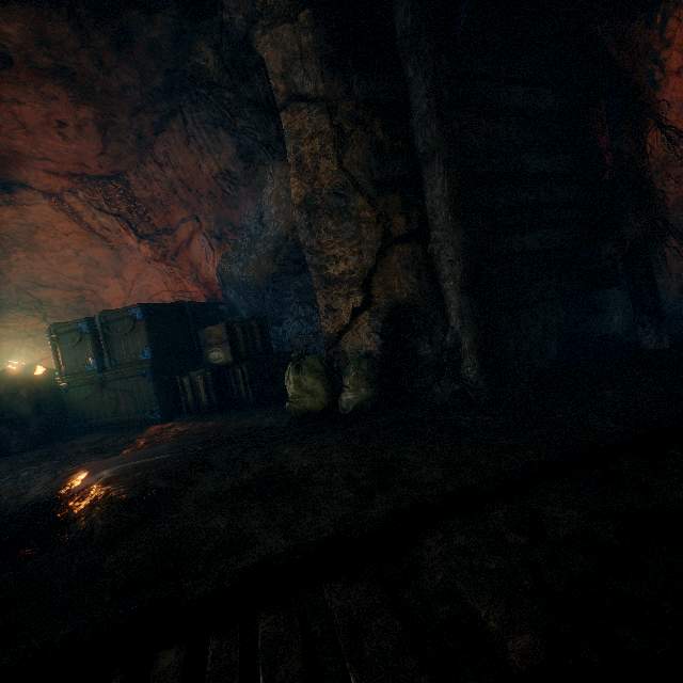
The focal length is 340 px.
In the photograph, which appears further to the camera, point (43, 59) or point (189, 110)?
point (189, 110)

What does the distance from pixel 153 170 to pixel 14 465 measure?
577 cm

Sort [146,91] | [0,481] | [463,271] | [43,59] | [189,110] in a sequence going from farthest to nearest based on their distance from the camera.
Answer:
[189,110], [146,91], [43,59], [0,481], [463,271]

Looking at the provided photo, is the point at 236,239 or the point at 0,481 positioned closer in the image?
the point at 0,481

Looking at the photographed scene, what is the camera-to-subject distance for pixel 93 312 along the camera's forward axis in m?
9.54

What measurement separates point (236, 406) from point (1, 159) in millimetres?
6724

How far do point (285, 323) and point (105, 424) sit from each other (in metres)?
3.49

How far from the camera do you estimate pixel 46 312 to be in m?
8.86

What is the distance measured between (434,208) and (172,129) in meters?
5.79

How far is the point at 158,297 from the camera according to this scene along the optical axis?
9039mm

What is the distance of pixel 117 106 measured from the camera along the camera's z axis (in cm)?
548

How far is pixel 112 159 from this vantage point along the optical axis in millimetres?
6422

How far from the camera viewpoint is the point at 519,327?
383cm

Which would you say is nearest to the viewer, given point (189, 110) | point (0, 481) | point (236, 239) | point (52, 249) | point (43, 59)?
point (0, 481)

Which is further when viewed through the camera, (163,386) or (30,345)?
(30,345)

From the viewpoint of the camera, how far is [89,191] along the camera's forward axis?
7270 millimetres

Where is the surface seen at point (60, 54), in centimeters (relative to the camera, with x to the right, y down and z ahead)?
(-357, -364, 434)

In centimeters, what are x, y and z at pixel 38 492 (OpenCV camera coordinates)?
(-261, 130, 295)

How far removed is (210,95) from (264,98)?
1.04m

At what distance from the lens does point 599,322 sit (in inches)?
189

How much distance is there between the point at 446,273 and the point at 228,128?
489 centimetres

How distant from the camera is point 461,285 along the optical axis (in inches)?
112

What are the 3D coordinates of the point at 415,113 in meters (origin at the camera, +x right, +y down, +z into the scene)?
(0.64, -1.95, 2.93)
